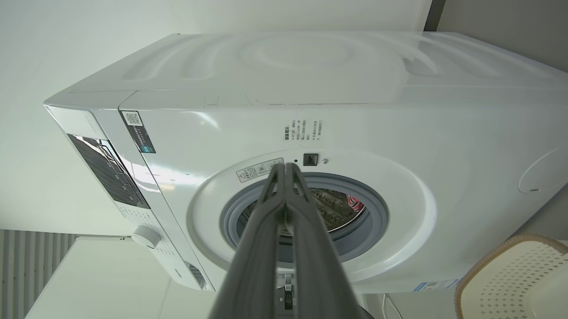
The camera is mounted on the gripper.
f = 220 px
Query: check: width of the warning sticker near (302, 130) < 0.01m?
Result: Nope.
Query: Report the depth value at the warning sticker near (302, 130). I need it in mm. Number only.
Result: 281
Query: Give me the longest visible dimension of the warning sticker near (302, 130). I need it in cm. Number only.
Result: 5.1
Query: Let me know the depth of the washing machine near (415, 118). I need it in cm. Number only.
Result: 27.3
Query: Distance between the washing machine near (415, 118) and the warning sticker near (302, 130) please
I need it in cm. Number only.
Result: 14.2
